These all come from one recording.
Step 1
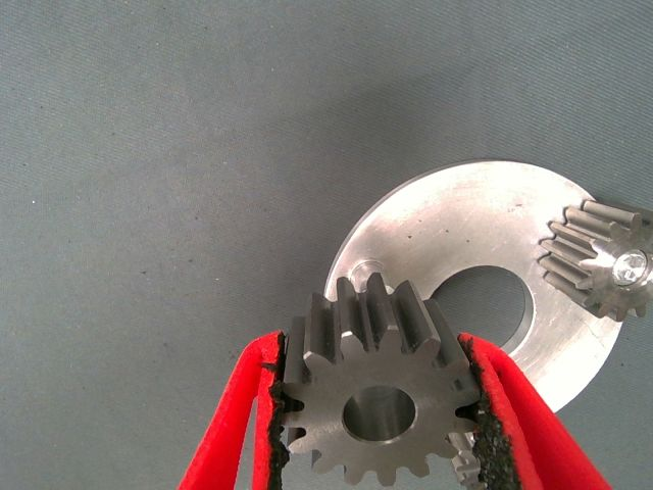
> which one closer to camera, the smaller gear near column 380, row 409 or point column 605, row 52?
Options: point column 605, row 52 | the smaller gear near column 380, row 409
the smaller gear near column 380, row 409
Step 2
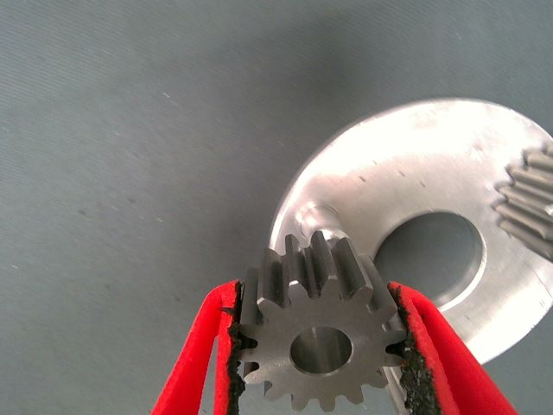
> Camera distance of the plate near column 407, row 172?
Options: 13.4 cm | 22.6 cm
13.4 cm
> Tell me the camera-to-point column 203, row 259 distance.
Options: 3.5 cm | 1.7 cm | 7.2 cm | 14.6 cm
14.6 cm
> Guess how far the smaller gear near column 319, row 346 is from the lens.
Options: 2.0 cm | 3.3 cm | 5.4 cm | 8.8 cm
8.8 cm
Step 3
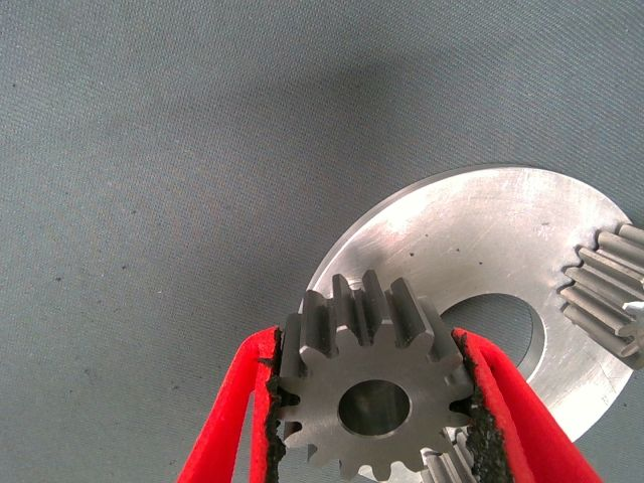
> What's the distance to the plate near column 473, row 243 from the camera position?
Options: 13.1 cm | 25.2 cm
13.1 cm
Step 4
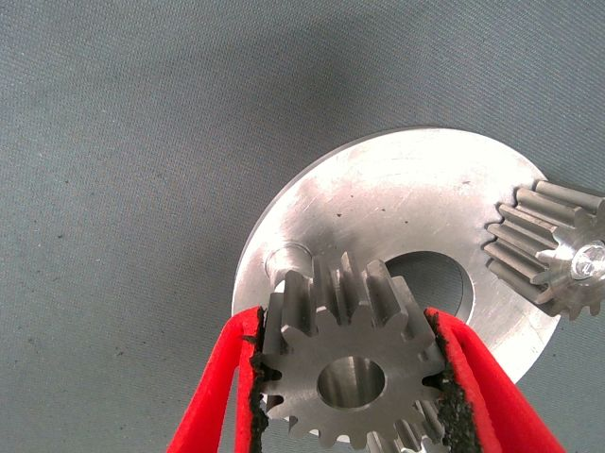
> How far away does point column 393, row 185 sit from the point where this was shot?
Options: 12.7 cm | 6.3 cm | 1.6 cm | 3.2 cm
12.7 cm
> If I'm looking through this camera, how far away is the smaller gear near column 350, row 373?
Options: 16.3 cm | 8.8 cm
8.8 cm
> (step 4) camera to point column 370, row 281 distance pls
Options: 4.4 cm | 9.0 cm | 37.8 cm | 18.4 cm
9.0 cm
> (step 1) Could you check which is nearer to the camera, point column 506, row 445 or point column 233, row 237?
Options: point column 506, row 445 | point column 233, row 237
point column 506, row 445
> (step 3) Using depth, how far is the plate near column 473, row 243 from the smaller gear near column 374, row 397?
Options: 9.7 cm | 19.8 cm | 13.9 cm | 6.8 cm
6.8 cm
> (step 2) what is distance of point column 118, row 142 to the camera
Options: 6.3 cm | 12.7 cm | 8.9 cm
12.7 cm
